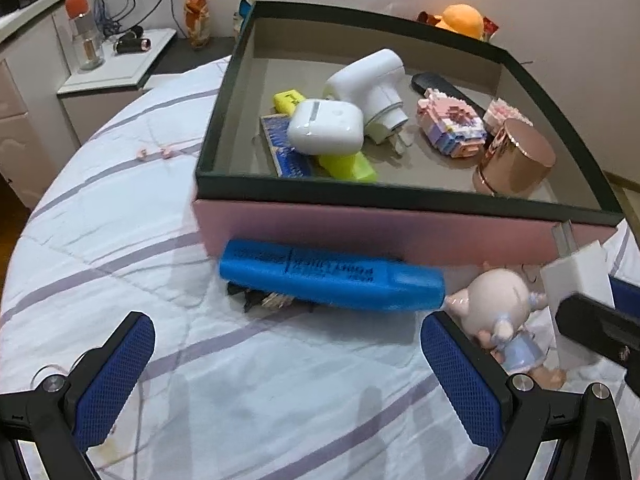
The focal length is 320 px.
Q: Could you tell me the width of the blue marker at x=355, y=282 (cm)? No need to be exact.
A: around 2 cm
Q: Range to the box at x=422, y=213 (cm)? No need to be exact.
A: around 13 cm
